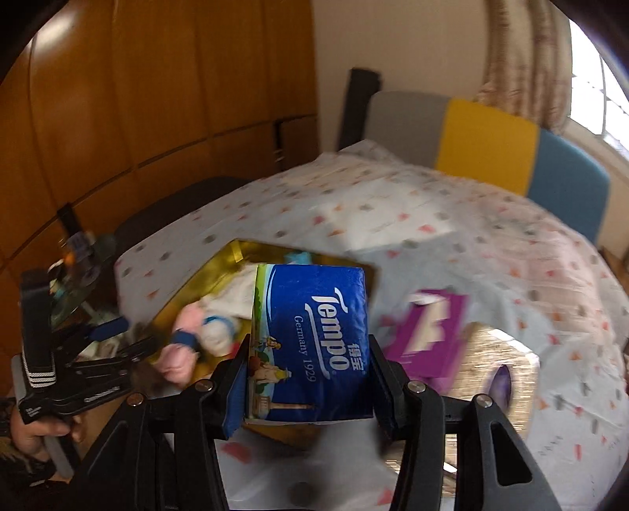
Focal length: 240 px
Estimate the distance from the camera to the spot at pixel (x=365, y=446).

21.6 cm

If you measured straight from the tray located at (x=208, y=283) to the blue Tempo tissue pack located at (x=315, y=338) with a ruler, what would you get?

35.4 cm

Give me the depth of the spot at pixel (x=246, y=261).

46.1 cm

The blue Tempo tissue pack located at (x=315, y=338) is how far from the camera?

9.8 cm

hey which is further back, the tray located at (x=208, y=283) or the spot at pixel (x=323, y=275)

The tray located at (x=208, y=283)

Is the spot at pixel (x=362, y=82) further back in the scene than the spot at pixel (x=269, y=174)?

No

